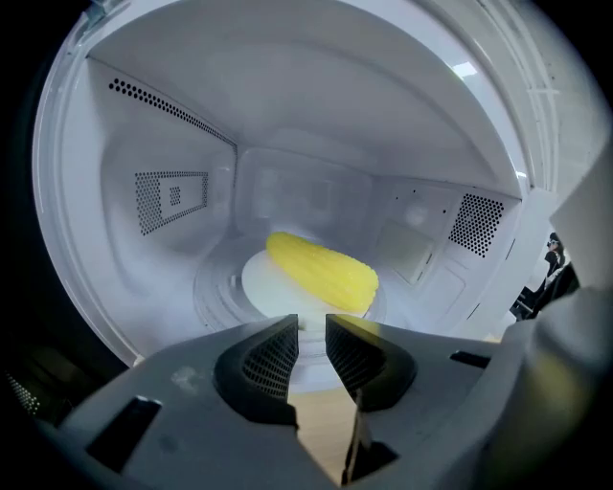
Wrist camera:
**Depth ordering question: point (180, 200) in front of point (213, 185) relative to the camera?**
Yes

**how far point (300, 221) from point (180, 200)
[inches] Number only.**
7.6

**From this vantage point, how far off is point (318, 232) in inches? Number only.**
10.9

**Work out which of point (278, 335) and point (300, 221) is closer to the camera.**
point (278, 335)

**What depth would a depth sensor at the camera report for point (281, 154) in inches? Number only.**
8.0

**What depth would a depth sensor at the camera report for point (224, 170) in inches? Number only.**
7.5

